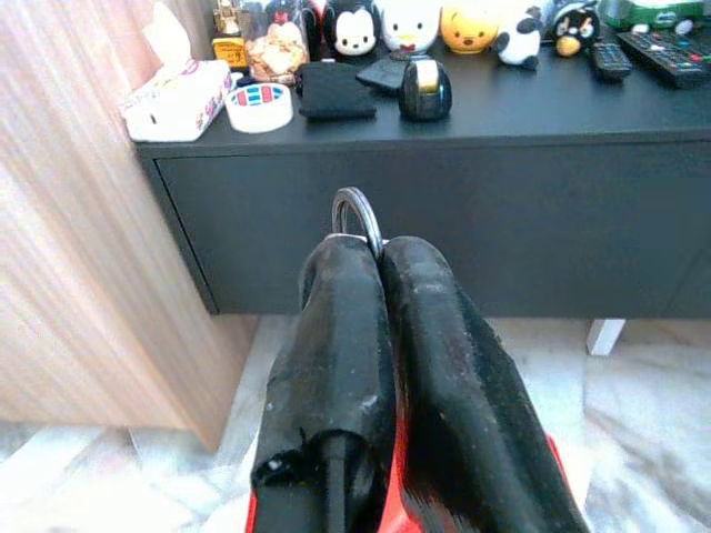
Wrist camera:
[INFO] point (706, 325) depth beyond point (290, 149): 38.1 centimeters
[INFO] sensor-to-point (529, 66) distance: 69.7 centimeters
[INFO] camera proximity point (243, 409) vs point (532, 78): point (532, 78)
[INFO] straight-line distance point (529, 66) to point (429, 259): 73.4 centimeters
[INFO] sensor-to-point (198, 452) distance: 86.3 centimeters
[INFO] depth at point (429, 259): 8.1 centimeters
